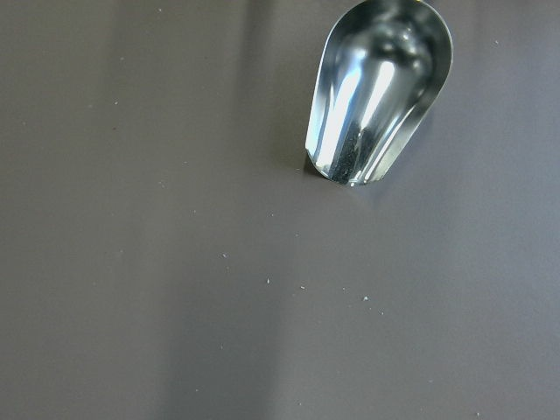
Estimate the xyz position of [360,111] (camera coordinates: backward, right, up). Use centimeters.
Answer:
(-32.4, 6.4, 7.8)

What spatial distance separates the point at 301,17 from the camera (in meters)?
0.360

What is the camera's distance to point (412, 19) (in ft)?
1.025

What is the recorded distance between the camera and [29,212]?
358 millimetres

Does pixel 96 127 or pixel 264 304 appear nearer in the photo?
pixel 264 304

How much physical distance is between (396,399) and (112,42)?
0.393 m

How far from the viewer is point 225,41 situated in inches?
14.27

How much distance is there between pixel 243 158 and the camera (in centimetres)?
34.9

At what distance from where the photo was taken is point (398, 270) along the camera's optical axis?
32.9 cm

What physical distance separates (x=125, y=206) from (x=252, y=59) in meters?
0.171

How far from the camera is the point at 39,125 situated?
1.203 ft

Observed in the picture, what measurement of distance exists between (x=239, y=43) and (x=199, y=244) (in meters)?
0.182

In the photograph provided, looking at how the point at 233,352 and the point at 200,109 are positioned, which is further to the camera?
the point at 200,109

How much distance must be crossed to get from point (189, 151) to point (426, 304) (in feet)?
0.773

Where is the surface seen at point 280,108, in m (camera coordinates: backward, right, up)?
(-0.352, -0.001, 0.088)

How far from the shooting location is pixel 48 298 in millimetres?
348

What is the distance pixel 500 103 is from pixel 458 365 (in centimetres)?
21.6

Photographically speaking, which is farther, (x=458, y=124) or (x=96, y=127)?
(x=96, y=127)

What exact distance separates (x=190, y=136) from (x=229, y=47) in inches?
3.43

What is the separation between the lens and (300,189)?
1.124 feet

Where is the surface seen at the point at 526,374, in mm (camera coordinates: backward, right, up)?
(-313, 190, -129)
